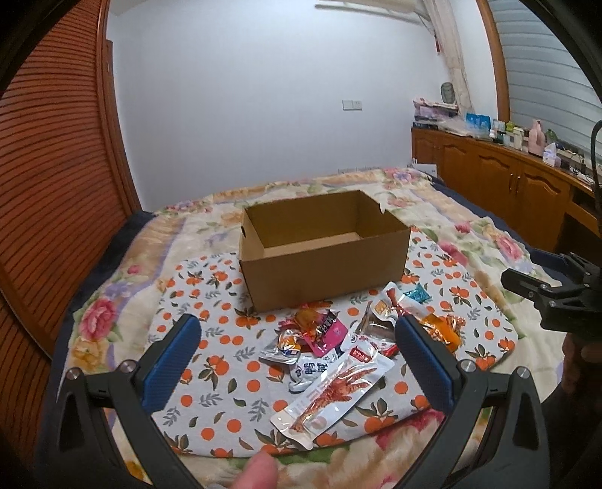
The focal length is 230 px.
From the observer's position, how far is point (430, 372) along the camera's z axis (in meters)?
0.069

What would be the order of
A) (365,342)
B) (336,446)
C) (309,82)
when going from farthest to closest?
1. (309,82)
2. (365,342)
3. (336,446)

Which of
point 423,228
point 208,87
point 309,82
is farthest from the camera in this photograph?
point 309,82

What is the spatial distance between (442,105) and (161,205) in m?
2.605

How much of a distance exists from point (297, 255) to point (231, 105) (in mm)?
1676

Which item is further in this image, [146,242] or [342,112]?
[342,112]

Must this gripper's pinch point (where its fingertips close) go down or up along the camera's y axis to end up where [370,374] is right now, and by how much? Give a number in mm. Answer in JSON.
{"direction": "down", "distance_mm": 128}

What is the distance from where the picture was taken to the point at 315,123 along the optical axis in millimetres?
1680

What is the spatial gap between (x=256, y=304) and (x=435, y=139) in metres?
1.909

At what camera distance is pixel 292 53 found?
4.369ft

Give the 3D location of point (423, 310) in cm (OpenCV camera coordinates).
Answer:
(20.0, 9.8, 32.6)

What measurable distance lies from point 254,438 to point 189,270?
0.452m

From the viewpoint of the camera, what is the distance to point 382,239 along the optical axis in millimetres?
380

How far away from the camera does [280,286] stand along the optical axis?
15.38 inches

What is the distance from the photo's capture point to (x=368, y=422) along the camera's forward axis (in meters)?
0.228

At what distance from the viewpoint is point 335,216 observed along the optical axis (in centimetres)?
60.5

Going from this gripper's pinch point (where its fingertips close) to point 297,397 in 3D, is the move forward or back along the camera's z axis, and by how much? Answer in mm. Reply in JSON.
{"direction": "forward", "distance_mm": 144}

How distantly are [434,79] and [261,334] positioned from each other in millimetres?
2528

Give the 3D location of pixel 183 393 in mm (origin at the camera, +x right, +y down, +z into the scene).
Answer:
(-180, 223, 276)

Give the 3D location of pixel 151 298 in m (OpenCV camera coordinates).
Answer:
(-0.348, 0.115, 0.456)

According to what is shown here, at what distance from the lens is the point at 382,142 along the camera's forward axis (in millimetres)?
1827

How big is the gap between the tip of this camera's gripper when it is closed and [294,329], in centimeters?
24.9

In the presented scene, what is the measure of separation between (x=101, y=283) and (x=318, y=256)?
1.926 ft

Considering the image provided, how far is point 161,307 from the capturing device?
437mm

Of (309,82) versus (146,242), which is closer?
(146,242)

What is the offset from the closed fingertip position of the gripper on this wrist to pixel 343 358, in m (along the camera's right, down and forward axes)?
(0.064, 0.121, 0.171)

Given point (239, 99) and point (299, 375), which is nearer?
point (299, 375)
